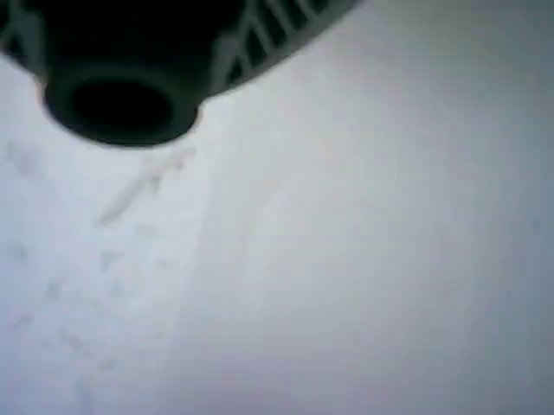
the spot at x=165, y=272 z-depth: 242 millimetres
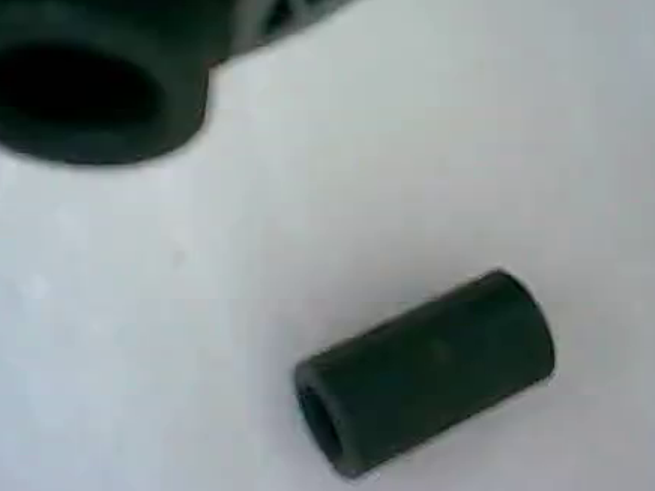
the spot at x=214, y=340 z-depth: 248 millimetres
